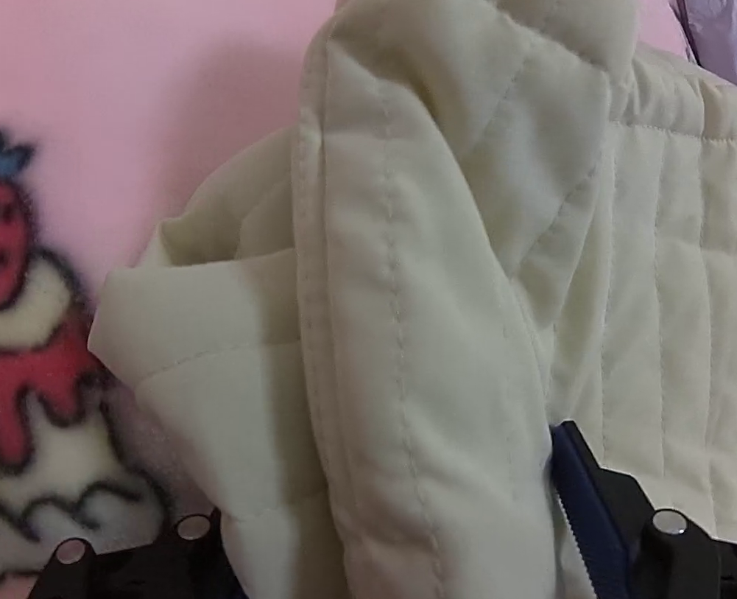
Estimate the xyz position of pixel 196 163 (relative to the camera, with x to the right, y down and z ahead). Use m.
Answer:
(-0.044, -0.034, 0.105)

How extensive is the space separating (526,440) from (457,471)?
2.1cm

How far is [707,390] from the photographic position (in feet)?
0.45

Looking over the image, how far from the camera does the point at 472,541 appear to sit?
0.07 metres

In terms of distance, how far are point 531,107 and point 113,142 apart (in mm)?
94

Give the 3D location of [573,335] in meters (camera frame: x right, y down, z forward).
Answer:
(0.054, 0.009, 0.112)

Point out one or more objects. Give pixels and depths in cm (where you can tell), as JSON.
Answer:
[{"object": "cream quilted garment", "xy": [663, 275], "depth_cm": 13.6}, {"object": "pink blanket", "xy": [73, 54]}]

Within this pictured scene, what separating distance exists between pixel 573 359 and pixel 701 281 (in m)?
0.08

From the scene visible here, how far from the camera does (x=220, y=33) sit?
0.350ft

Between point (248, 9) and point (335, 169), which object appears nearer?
point (335, 169)

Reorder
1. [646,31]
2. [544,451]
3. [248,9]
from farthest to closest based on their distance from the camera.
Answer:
[646,31]
[248,9]
[544,451]

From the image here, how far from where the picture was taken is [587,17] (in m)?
0.07

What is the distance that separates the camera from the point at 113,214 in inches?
3.70

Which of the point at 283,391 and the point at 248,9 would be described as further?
the point at 248,9

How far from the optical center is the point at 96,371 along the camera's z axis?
91mm

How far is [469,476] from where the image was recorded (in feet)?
0.22

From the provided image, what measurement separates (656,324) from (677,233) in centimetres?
3.9

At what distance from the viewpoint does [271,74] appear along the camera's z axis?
0.376 feet
